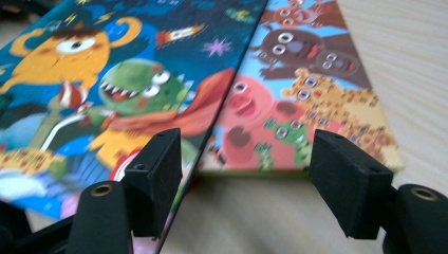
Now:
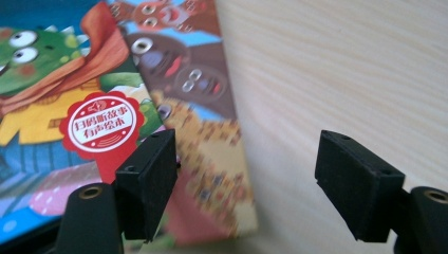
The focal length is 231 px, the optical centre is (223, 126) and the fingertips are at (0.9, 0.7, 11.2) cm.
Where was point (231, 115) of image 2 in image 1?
[367, 86]
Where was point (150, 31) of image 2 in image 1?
[289, 27]
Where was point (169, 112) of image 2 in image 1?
[316, 82]
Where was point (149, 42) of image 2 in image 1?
[290, 35]
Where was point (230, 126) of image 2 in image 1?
[368, 93]
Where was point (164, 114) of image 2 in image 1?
[312, 84]
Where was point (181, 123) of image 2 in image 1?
[326, 90]
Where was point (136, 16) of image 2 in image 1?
[277, 17]
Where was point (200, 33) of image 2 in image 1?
[329, 27]
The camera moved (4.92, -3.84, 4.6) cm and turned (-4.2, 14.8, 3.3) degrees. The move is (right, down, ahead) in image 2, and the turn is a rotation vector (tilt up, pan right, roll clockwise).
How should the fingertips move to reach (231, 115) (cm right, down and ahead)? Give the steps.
In image 1: (367, 86)
Lens distortion: small
Corrected for the turn = (367, 86) rotated by (4.2, -14.8, -3.3) degrees = (293, 68)
Parallax in x = 293 - 231 = 62 px
Pixels from centre = 293 - 223 = 70 px
Depth = (focal length · move right - pixels from centre · move ahead) / parallax = (231 · 4.92 - 70 · 4.6) / 62 = (1136.52 - 322) / 62 = 814.52 / 62 = 13.1 cm
Right of the camera = (x - centre x) · depth / focal length = (231 - 223) · 13.1 / 231 = 0.5 cm
Down from the camera = (y - centre y) · depth / focal length = (115 - 126) · 13.1 / 231 = -0.6 cm
Offset = (right, down, depth) - fingertips = (0.5, -0.6, 13.1) - (0.9, 0.7, 11.2) = (-0.4, -1.3, 1.9) cm
Between the fingers? no
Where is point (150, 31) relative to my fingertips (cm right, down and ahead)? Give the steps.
In image 1: (289, 27)
Lens distortion: small
Corrected for the turn = (289, 27) rotated by (4.2, -14.8, -3.3) degrees = (223, 8)
Parallax in x = 223 - 150 = 73 px
Pixels from centre = 223 - 223 = 0 px
Depth = (focal length · move right - pixels from centre · move ahead) / parallax = (231 · 4.92 - 0 · 4.6) / 73 = (1136.52 - 0) / 73 = 1136.52 / 73 = 15.6 cm
Right of the camera = (x - centre x) · depth / focal length = (150 - 223) · 15.6 / 231 = -4.9 cm
Down from the camera = (y - centre y) · depth / focal length = (31 - 126) · 15.6 / 231 = -6.4 cm
Offset = (right, down, depth) - fingertips = (-4.9, -6.4, 15.6) - (0.9, 0.7, 11.2) = (-5.8, -7.1, 4.4) cm
Between the fingers? no
